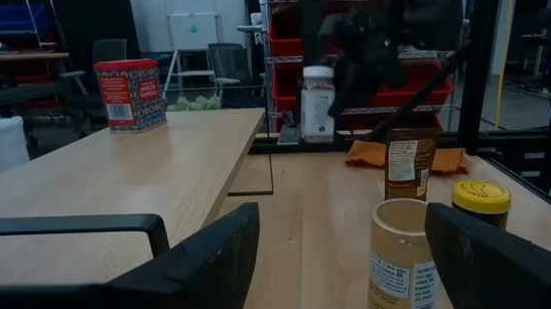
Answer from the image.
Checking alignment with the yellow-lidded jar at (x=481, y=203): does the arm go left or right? Should be right.
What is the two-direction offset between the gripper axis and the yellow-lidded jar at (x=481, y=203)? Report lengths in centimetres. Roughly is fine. Go 14 cm right and 8 cm down.
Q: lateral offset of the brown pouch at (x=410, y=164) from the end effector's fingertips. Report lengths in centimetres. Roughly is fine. Probably 13 cm right.
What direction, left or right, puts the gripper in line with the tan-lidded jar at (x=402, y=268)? That's right.
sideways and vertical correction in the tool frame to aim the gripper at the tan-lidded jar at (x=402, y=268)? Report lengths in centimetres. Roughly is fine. Move the gripper 6 cm right and 10 cm down.
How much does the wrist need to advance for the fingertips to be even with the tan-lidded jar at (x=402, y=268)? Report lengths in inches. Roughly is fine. Close to 4 in.
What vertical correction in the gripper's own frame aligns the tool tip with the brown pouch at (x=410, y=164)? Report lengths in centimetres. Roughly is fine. For the arm to point straight at the brown pouch at (x=410, y=164), its up/down shift in the end effector's frame is 11 cm down.
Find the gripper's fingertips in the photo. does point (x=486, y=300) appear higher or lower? Point (x=486, y=300) is lower in the photo.
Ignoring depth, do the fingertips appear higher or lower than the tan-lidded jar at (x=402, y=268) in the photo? In the photo, the fingertips appear higher than the tan-lidded jar at (x=402, y=268).
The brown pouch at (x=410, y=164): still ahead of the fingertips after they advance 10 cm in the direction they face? Yep.
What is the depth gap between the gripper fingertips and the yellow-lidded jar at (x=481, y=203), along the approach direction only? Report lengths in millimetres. About 162 mm.
